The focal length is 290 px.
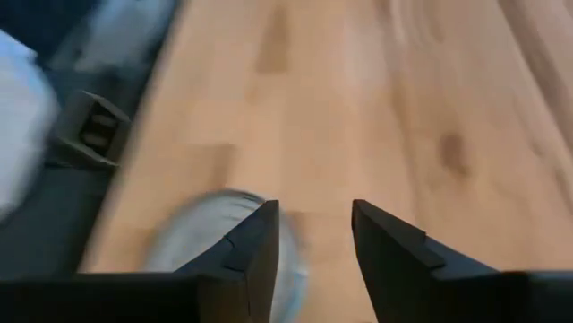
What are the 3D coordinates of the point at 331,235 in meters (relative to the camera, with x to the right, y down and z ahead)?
(0.024, 0.045, 0.180)

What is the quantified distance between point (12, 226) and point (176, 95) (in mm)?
167

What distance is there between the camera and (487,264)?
156 millimetres

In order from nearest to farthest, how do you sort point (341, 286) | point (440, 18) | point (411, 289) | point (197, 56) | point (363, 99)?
point (411, 289)
point (341, 286)
point (363, 99)
point (440, 18)
point (197, 56)

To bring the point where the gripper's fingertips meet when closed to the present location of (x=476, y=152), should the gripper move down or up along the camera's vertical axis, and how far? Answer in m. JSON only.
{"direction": "up", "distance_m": 0.025}

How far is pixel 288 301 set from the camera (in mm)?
165

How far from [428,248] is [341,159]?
13.8 cm

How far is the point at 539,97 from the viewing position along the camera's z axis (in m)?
0.198

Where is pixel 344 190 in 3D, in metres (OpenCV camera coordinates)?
(0.034, 0.019, 0.193)

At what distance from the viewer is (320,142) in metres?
0.215

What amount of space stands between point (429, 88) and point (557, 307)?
0.211 m

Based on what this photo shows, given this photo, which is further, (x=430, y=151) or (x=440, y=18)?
(x=440, y=18)

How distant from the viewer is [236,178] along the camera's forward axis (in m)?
0.213

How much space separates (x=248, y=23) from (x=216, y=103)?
10.7cm

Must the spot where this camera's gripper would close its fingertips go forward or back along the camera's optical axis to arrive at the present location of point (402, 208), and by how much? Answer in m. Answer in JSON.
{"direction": "forward", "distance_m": 0.071}

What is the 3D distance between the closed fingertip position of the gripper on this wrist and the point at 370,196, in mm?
88

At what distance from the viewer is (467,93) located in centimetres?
21.1

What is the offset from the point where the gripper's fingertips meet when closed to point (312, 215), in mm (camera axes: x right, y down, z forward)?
(2, 16, 80)

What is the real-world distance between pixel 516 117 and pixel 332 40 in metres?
0.157

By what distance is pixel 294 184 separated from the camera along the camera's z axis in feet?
0.662

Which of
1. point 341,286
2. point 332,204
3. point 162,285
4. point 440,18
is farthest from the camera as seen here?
point 440,18

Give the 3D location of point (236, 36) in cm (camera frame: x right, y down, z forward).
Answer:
(-5.7, -12.8, 29.6)

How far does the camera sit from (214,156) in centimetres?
22.7

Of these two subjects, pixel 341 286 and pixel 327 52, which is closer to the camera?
pixel 341 286

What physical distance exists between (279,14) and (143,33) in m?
0.160

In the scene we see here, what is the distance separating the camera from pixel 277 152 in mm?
217

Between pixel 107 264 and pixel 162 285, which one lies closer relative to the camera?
pixel 162 285
